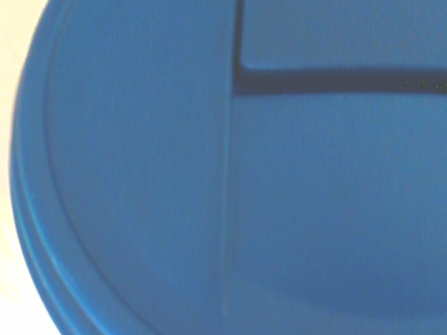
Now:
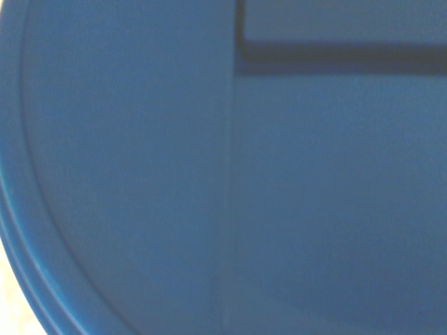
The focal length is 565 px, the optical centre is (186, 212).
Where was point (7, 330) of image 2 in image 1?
out of view
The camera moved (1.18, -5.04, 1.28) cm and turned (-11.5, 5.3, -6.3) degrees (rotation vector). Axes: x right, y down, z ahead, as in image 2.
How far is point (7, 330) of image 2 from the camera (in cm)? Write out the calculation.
Match in image 1: out of view, so can't triangulate
Depth by eye ≈ 52.3 cm
